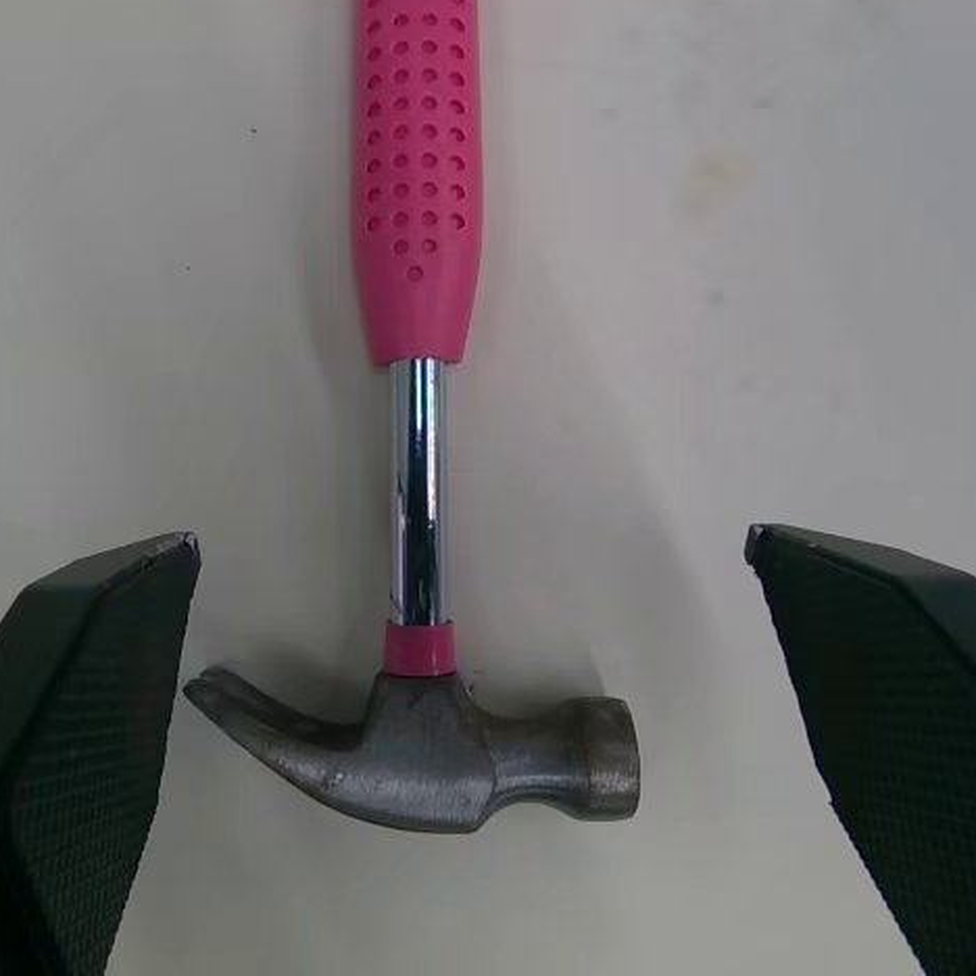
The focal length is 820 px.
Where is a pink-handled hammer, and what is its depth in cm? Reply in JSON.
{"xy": [428, 762], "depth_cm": 12.4}
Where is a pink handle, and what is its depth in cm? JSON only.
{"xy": [420, 126], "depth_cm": 13.3}
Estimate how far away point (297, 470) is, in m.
0.140
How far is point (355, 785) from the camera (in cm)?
12.3
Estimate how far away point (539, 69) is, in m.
0.146
